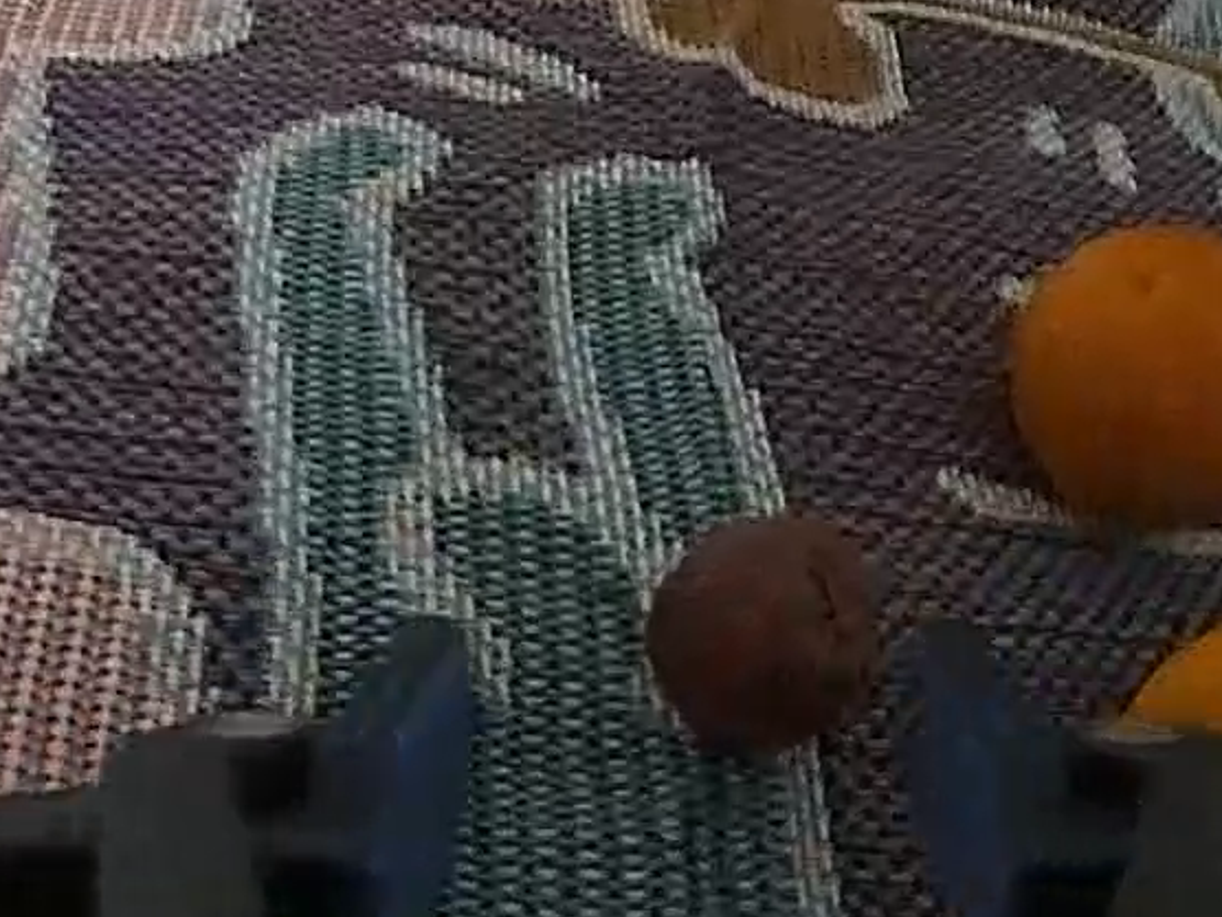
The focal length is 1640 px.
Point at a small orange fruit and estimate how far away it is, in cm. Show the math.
Location: (1159, 352)
Opposite edges: (1158, 225), (1158, 528)
Span in the image = 528 − 225 = 303 px
Actual span ≈ 4.1 cm
Depth = focal length × actual span ÷ span in the image = 1640 × 4.1 ÷ 303 = 22.2 cm
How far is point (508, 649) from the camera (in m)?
0.172
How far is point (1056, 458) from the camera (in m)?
0.210
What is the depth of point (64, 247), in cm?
20.6
